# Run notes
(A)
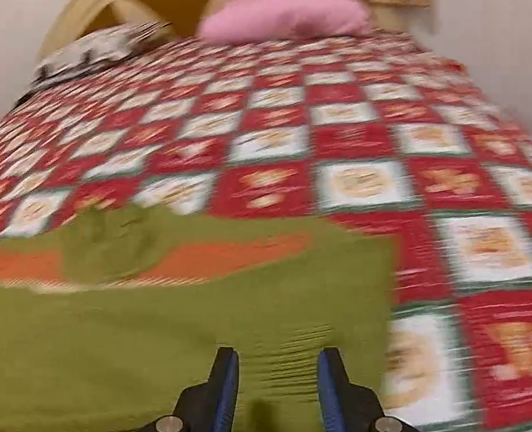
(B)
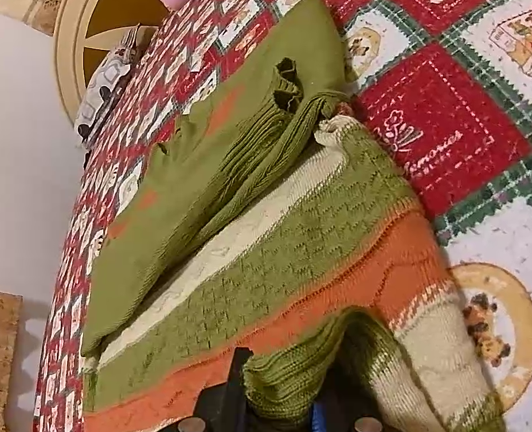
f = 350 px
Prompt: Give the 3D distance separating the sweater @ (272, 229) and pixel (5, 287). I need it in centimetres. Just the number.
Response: 208.9

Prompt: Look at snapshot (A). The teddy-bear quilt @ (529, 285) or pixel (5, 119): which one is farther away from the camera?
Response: pixel (5, 119)

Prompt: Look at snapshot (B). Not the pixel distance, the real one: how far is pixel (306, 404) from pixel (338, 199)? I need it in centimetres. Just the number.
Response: 9.0

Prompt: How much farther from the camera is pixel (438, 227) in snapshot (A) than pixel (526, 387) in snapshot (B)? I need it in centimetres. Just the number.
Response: 19.2

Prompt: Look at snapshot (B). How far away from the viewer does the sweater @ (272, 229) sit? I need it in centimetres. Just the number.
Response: 18.2

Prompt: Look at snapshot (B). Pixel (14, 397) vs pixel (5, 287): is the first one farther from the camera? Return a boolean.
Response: false

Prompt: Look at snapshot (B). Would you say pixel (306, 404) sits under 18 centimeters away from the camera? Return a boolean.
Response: true

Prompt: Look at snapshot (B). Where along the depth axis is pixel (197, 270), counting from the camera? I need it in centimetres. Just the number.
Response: 23.0

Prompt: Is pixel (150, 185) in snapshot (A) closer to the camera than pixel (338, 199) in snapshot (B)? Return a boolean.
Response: false

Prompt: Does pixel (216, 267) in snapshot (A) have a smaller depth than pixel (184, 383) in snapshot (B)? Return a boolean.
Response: false

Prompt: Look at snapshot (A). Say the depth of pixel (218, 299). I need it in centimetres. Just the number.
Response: 21.3

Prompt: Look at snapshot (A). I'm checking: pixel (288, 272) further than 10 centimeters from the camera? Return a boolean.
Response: true

